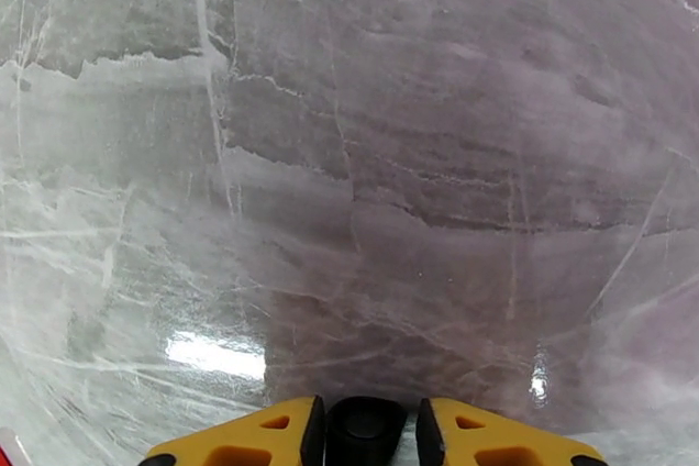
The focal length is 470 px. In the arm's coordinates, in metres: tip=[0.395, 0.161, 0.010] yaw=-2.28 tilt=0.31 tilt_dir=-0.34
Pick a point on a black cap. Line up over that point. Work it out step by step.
Black cap: at (365, 425)
Where the gripper would land: (381, 415)
Gap right in the picture ≈ -0.002 m
Gap up in the picture ≈ 0.004 m
Picture right, in the arm's axes = (cos(yaw), sin(yaw)) = (cos(-2.28), sin(-2.28)) = (-0.651, -0.759)
Picture up, in the arm's axes = (-sin(yaw), cos(yaw)) = (0.759, -0.651)
Move = gap right × picture right + gap up × picture up = -0.002 × (-0.651, -0.759) + 0.004 × (0.759, -0.651) = (0.004, -0.001) m
Target = tip + move = (0.395, 0.161) + (0.004, -0.001) = (0.399, 0.160) m
Distance to move = √(0.004² + (-0.001)²) = 0.004 m
Already lined up (within 0.02 m)? 0.004 < 0.02, so yes
